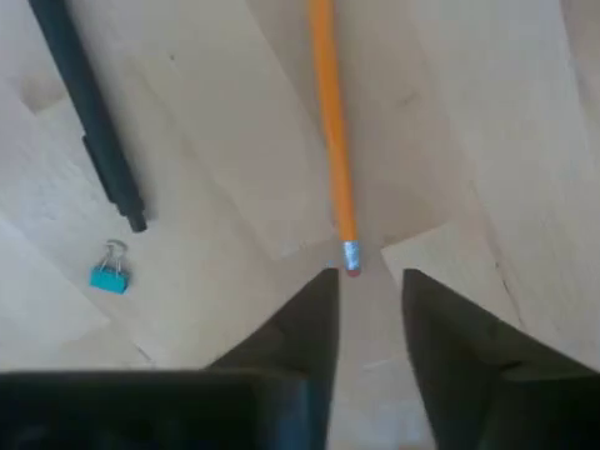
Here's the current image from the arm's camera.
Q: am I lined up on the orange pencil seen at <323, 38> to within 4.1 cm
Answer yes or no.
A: No
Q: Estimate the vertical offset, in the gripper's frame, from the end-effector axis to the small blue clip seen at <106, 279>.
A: 3.1 cm down
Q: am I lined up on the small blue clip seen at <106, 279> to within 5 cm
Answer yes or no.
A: No
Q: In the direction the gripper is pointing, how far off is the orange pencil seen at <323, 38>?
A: 5.1 cm
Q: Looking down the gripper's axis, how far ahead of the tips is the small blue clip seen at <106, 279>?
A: 6.6 cm
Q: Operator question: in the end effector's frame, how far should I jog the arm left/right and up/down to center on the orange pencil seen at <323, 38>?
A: 1.7 cm left, 6.7 cm up
